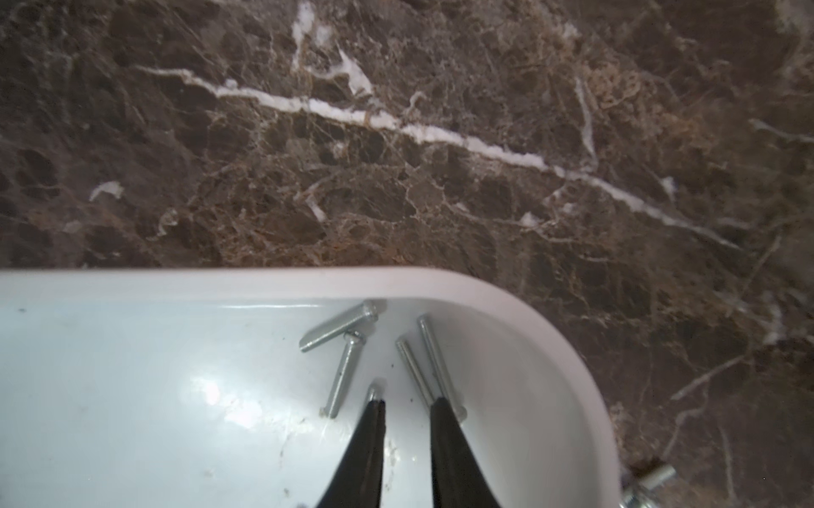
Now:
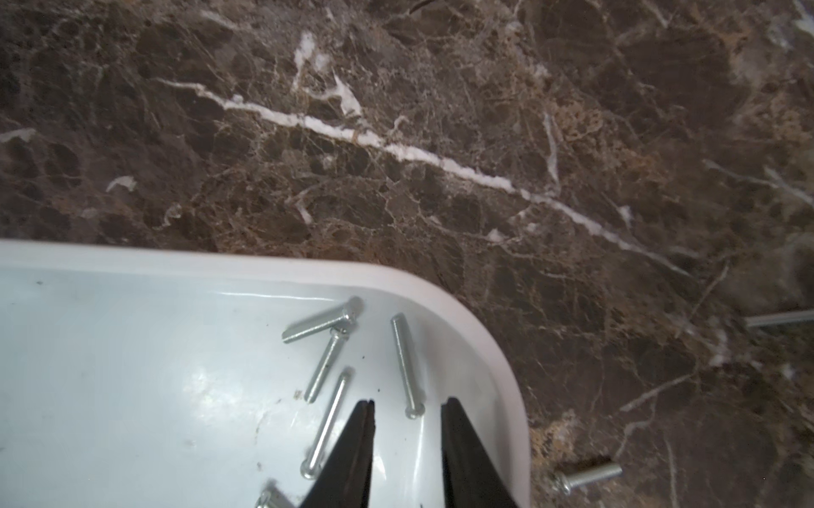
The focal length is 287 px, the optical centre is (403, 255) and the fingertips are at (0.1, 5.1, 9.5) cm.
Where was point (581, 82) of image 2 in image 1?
[615, 41]
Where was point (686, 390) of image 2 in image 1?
[739, 372]
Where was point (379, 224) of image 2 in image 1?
[400, 216]
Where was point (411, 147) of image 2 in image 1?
[431, 127]
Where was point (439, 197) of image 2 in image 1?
[465, 181]
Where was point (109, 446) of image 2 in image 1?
[118, 485]
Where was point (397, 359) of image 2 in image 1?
[429, 363]
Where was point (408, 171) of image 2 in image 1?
[429, 154]
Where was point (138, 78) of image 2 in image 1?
[114, 67]
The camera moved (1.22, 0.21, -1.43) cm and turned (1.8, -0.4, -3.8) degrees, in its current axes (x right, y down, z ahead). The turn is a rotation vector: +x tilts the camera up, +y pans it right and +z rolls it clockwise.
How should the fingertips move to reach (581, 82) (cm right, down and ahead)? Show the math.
Same point in image 1: (615, 41)
Lens distortion: small
Without the rotation = (615, 41) rotated by (-1.8, 0.4, 3.8) degrees = (627, 68)
Parallax in x = 627 − 581 = 46 px
Pixels from centre = 627 − 403 = 224 px
Depth = (focal length × move right − pixels from centre × move ahead) ÷ parallax = (287 × 1.22 − 224 × (-1.43)) ÷ 46 = (350.14 − (-320.32)) ÷ 46 = 670.46 ÷ 46 = 14.6 cm
Right of the camera ≈ 9.1 cm
Down from the camera ≈ -8.2 cm
From the fingertips = (right, down, depth) − fingertips = (9.1, -8.2, 14.6) − (0.1, 5.1, 9.5) = (9.0, -13.3, 5.1) cm
Between the fingers? no
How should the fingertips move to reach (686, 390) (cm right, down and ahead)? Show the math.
Same point in image 1: (739, 372)
Lens distortion: small
Without the rotation = (739, 372) rotated by (-1.8, 0.4, 3.8) degrees = (740, 406)
Parallax in x = 740 − 686 = 54 px
Pixels from centre = 740 − 403 = 337 px
Depth = (focal length × move right − pixels from centre × move ahead) ÷ parallax = (287 × 1.22 − 337 × (-1.43)) ÷ 54 = (350.14 − (-481.91)) ÷ 54 = 832.05 ÷ 54 = 15.4 cm
Right of the camera ≈ 15.3 cm
Down from the camera ≈ 6.8 cm
From the fingertips = (right, down, depth) − fingertips = (15.3, 6.8, 15.4) − (0.1, 5.1, 9.5) = (15.2, 1.7, 5.9) cm
Between the fingers? no
